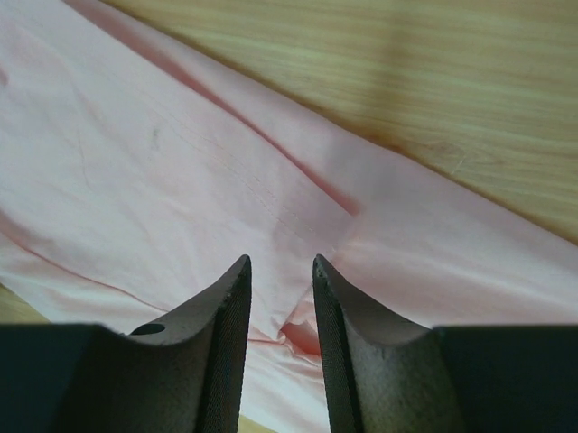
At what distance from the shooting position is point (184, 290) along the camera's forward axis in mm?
222

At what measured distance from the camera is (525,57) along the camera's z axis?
12.2 centimetres

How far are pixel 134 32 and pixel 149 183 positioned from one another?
2.94 inches

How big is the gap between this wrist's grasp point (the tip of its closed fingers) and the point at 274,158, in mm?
47

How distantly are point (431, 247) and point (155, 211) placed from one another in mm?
148

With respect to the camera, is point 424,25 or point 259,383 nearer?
point 424,25

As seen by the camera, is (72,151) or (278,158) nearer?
(278,158)

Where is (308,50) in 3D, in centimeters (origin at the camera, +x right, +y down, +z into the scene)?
(0.9, -6.6, 14.0)

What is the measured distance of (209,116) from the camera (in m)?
0.158

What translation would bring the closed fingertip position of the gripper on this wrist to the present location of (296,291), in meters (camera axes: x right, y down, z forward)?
(0.008, 0.023, 0.046)

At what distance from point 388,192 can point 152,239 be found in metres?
0.139

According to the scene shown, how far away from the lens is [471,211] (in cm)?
15.1

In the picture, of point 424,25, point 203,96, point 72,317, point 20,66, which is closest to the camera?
point 424,25

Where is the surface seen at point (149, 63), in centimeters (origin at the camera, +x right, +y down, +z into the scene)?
(-6.0, -6.7, 15.4)

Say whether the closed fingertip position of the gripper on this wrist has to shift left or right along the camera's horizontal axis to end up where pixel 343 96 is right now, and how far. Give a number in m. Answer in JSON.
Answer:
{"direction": "right", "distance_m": 0.025}

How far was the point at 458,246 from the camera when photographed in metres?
0.160

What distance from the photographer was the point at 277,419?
0.863 feet

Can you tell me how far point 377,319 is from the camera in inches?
3.14

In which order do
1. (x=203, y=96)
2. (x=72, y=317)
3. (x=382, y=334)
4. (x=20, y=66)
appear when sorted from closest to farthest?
(x=382, y=334)
(x=203, y=96)
(x=20, y=66)
(x=72, y=317)

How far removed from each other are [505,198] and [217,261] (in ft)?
0.481

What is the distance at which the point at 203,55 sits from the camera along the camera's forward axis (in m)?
0.151

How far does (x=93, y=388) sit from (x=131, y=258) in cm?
20.8

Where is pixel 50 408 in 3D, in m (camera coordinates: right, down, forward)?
(-0.020, 0.017, 0.030)

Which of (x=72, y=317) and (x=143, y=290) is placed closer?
(x=143, y=290)

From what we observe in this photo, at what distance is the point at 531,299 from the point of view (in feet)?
0.533

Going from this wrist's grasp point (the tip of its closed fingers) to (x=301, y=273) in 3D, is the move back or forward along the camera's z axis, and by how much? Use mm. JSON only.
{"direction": "forward", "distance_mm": 41}
